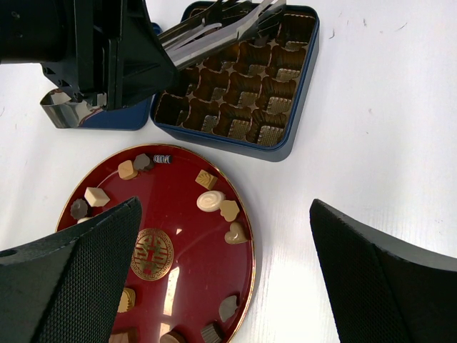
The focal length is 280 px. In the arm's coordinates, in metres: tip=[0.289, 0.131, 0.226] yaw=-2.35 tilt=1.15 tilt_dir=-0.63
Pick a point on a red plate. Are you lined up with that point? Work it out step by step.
Red plate: at (211, 269)
Going straight down, the gripper lands at: (278, 226)
Error right in the picture ≈ -0.086 m
Error up in the picture ≈ -0.054 m
Picture right, in the arm's axes = (cos(yaw), sin(yaw)) = (cos(-2.35), sin(-2.35)) = (-0.703, -0.711)
Picture up, in the arm's axes = (-sin(yaw), cos(yaw)) = (0.711, -0.703)
Move = error right · picture right + error up · picture up = -0.086 · (-0.703, -0.711) + (-0.054) · (0.711, -0.703) = (0.022, 0.099) m
Goal = tip + move = (0.289, 0.131) + (0.022, 0.099) = (0.311, 0.230) m
Length of the move = √(0.022² + 0.099²) = 0.101 m
Lined up (within 0.02 m)? 0.101 ≥ 0.02, so no
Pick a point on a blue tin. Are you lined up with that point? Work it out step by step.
Blue tin: at (275, 153)
Going straight down, the gripper lands at: (278, 226)
Error right in the picture ≈ 0.005 m
Error up in the picture ≈ 0.081 m
Picture right, in the arm's axes = (cos(yaw), sin(yaw)) = (cos(-2.35), sin(-2.35)) = (-0.703, -0.711)
Picture up, in the arm's axes = (-sin(yaw), cos(yaw)) = (0.711, -0.703)
Move = error right · picture right + error up · picture up = 0.005 · (-0.703, -0.711) + 0.081 · (0.711, -0.703) = (0.054, -0.060) m
Goal = tip + move = (0.289, 0.131) + (0.054, -0.060) = (0.343, 0.071) m
Length of the move = √(0.054² + (-0.060)²) = 0.081 m
Lined up (within 0.02 m)? 0.081 ≥ 0.02, so no
